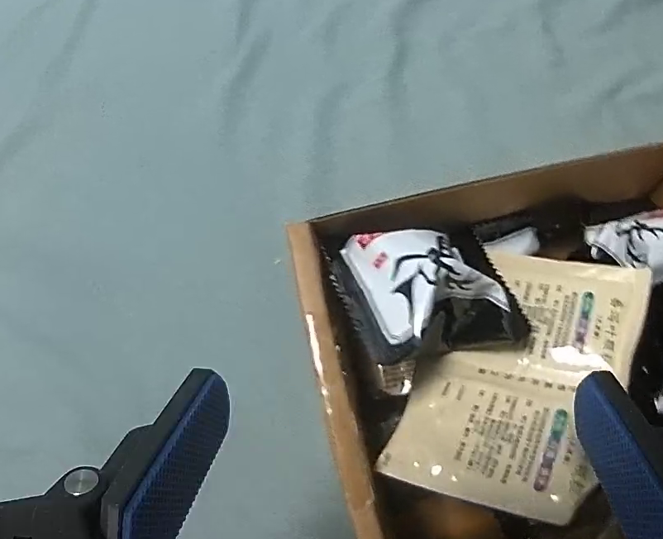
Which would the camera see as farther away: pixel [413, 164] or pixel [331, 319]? pixel [413, 164]
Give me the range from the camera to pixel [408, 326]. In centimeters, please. 15.2cm
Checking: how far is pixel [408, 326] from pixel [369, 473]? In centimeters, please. 4.7cm
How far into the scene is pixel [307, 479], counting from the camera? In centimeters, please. 18.9cm
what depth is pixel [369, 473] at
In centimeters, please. 14.7cm
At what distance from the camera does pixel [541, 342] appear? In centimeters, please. 16.7cm
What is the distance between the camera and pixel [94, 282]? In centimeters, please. 23.4cm
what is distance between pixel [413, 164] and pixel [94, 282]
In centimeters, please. 16.7cm
